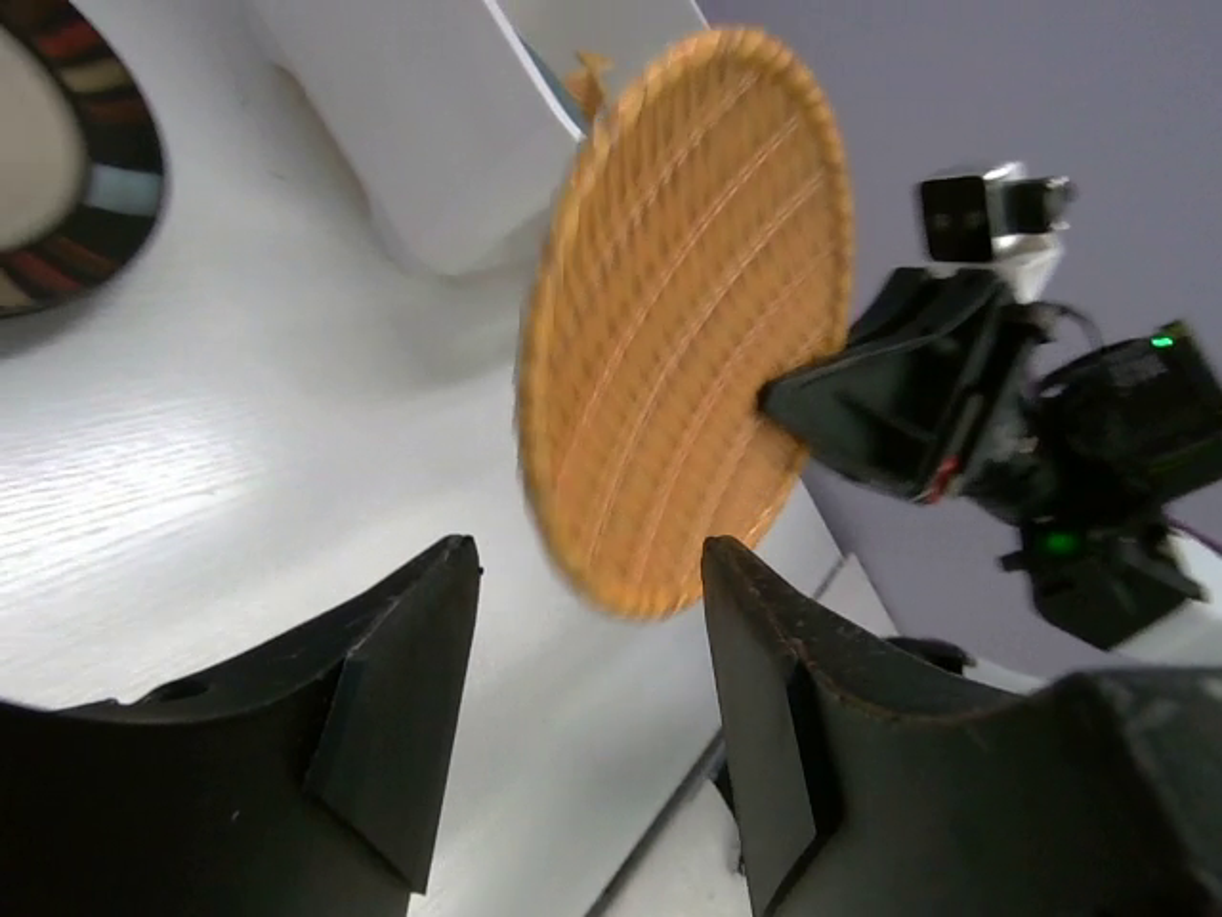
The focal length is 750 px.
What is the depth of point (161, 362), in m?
0.344
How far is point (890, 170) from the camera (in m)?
0.705
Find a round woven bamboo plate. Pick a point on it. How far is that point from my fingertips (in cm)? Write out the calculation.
Where the fingertips would meet: pixel (587, 551), depth ≈ 14.9 cm
Round woven bamboo plate: pixel (694, 281), depth ≈ 24.1 cm
Forward = object depth - fingertip depth = 24.1 - 14.9 = 9.2 cm
Right of the fingertips ≈ 3.1 cm
Down from the fingertips ≈ -7.7 cm
Distance = sqrt(forward^2 + right^2 + down^2) = sqrt(9.2^2 + 3.1^2 + (-7.7)^2) = 12.4 cm
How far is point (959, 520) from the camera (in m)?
0.768
